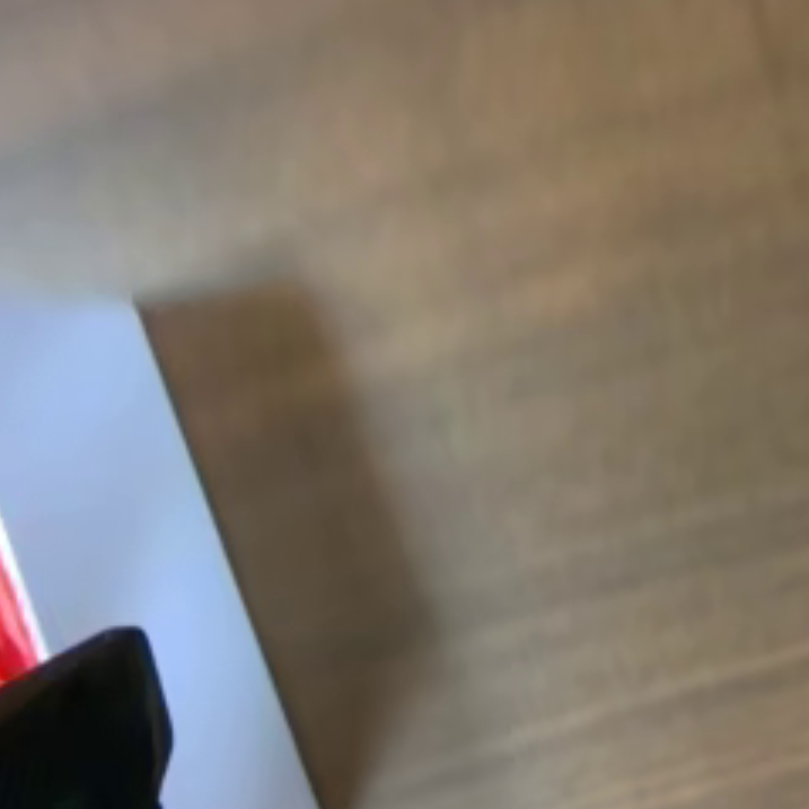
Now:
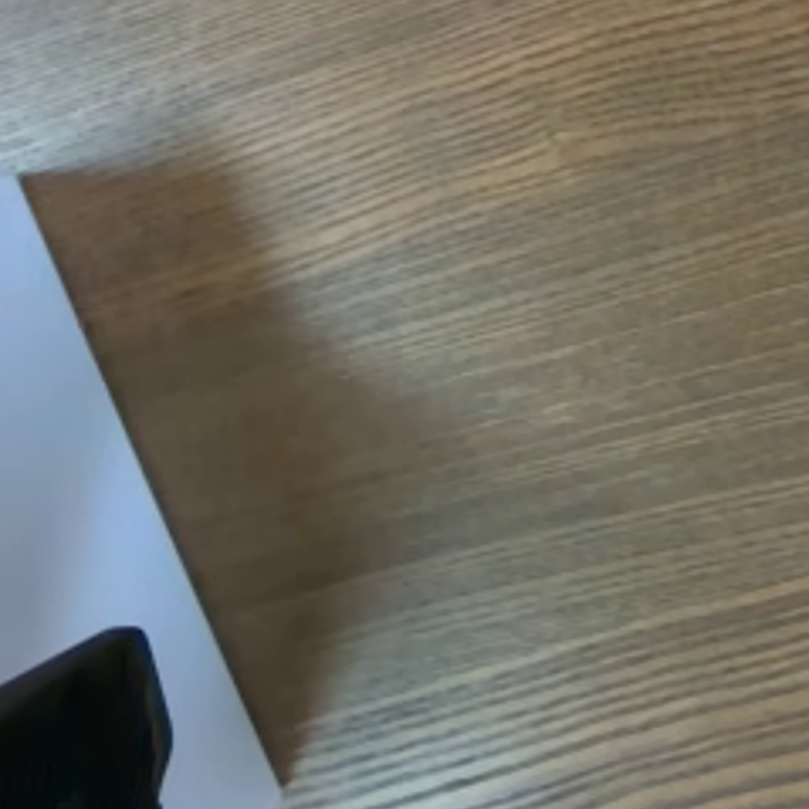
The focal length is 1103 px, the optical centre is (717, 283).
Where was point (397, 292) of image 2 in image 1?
[450, 397]
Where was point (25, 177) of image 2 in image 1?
[139, 302]
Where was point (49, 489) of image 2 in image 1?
[152, 565]
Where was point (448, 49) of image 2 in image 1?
[496, 192]
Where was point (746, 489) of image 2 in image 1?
[751, 564]
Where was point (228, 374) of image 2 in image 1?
[303, 470]
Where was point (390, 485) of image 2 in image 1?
[440, 567]
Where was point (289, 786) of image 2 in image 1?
out of view
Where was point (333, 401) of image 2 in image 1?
[392, 493]
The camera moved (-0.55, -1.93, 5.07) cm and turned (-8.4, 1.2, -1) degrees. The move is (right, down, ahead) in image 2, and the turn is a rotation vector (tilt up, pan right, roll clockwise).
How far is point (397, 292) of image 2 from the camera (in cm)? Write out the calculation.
In image 1: (450, 397)
Lens distortion: small
Corrected for the turn = (450, 397) rotated by (8.4, -1.2, 1) degrees = (426, 230)
Parallax in y = 230 - 292 = -62 px
Pixels from centre = 230 - 283 = -53 px
Depth = (focal length × move down - pixels from centre × move ahead) / parallax = (1103 × (-1.93) - (-53) × 5.07) / (-62) = (-2128.79 - (-268.71)) / (-62) = -1860.08 / (-62) = 30.0 cm
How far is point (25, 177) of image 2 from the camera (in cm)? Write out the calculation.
In image 1: (139, 302)
Lens distortion: too large to triangulate
Depth ≈ 30.0 cm
